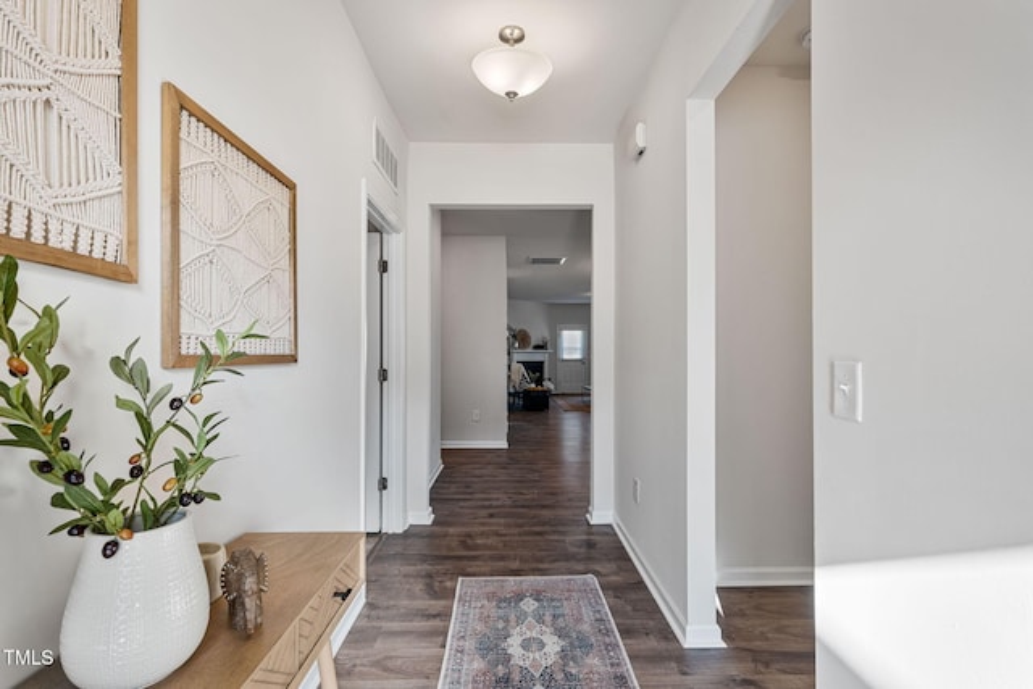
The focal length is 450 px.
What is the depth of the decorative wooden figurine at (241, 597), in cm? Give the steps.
Opposite edges: (244, 547), (244, 635)
Physical span ≈ 15.6 cm
Span in pixels = 635 - 547 = 88 px
Distance from the camera = focal length · physical span / span in pixels = 450 · 15.6 / 88 = 79.8 cm
